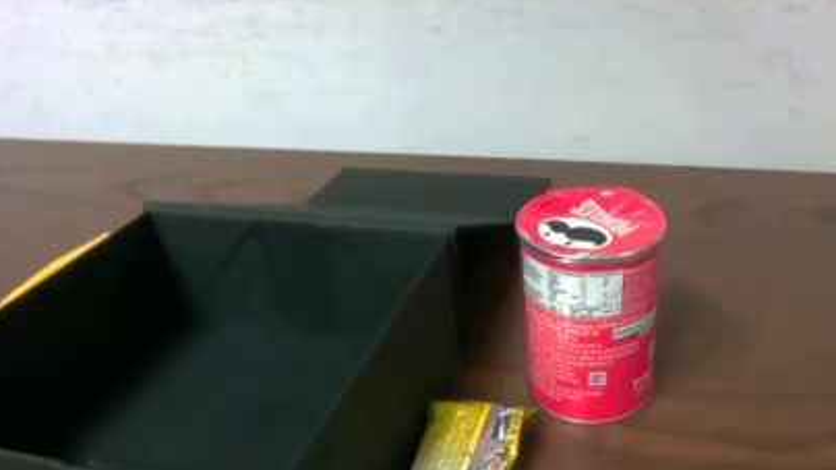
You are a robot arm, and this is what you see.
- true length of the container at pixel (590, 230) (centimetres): 11.7
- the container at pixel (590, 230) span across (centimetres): 6.1
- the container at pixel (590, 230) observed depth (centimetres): 31.3
